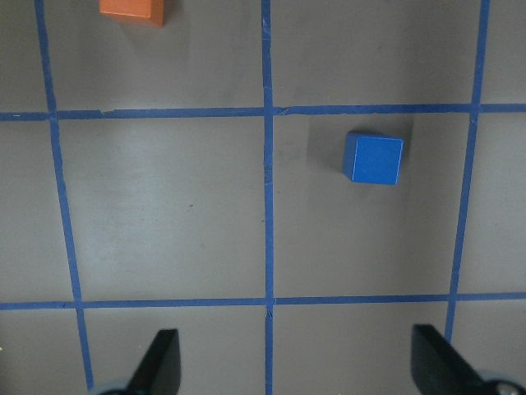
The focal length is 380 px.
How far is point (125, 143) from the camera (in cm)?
44.4
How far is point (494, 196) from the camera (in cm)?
46.5
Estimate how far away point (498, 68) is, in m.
0.430
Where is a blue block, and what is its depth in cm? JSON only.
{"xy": [373, 155], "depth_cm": 40.1}
